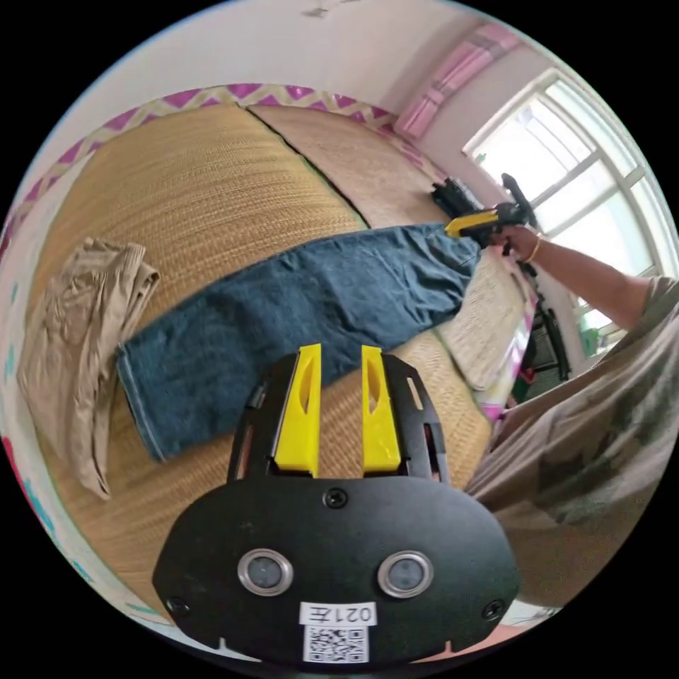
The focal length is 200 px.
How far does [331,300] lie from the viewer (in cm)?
32.2

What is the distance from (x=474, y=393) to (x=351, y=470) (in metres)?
0.359

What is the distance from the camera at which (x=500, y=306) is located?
65.2cm

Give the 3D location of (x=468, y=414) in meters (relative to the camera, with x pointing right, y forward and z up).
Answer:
(0.288, 0.380, -0.153)

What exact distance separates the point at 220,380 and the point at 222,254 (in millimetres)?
208

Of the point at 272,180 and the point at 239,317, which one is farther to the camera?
the point at 272,180

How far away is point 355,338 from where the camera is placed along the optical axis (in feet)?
1.044

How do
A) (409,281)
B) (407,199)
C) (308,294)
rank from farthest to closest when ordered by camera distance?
1. (407,199)
2. (409,281)
3. (308,294)

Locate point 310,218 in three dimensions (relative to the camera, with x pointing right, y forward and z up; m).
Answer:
(-0.064, 0.374, 0.272)

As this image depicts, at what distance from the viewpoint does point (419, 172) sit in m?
0.869

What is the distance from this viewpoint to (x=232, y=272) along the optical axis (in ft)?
0.918

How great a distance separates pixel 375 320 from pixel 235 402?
0.256 m

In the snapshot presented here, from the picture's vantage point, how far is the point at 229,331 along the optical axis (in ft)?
0.813

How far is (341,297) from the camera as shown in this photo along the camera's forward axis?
0.331m

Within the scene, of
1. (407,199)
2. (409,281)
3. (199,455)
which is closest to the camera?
(199,455)

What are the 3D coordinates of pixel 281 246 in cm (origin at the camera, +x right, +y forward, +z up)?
(-10.7, 32.7, 18.0)

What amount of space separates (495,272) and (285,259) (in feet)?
3.175

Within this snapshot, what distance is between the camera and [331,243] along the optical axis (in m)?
0.361

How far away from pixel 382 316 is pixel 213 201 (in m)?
0.432

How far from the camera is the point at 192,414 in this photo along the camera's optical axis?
0.204 metres

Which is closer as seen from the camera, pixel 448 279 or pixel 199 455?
pixel 199 455

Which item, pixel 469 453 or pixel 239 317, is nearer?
pixel 239 317

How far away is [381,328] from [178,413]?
33.8 centimetres
